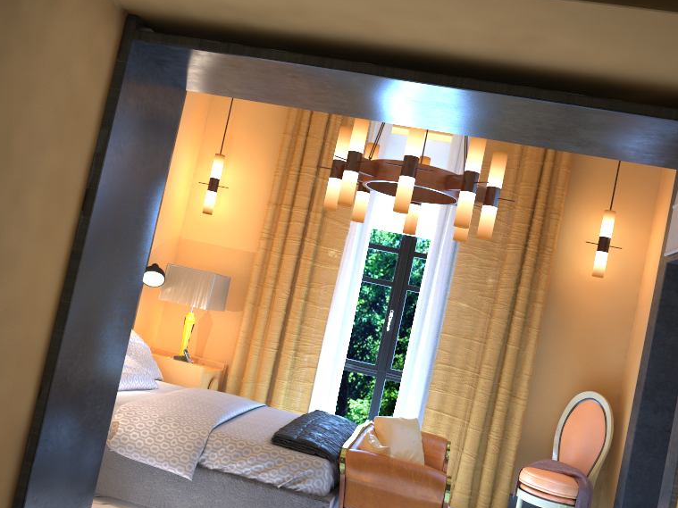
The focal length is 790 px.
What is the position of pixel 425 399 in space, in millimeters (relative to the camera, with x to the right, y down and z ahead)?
(710, 1199, 6573)

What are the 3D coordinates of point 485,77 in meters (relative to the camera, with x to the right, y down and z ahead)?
(0.48, -0.59, 2.66)

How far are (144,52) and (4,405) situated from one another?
4.33ft

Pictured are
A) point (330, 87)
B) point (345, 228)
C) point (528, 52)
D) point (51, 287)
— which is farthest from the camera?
point (345, 228)

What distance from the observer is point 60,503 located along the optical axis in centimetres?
287

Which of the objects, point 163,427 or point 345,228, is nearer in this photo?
point 163,427

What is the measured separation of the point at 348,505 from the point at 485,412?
227 centimetres

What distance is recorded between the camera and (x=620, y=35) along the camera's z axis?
2121mm

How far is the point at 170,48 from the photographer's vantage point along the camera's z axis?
273 centimetres

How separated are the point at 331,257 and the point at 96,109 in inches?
164

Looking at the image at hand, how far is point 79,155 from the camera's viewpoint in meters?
2.59

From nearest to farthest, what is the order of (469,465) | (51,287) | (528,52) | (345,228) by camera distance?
(528,52) < (51,287) < (469,465) < (345,228)

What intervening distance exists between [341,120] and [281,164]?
25.1 inches

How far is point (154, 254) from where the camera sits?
258 inches

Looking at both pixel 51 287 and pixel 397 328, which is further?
pixel 397 328

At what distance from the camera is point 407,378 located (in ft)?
21.6

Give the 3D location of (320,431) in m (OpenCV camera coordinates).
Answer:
(-0.12, 1.08, 4.81)

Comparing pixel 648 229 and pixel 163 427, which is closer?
pixel 163 427

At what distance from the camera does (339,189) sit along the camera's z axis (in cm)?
496

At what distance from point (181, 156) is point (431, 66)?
442 centimetres

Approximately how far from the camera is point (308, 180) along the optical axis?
673cm

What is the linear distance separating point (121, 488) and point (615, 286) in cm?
419

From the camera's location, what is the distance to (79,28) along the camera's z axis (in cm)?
243
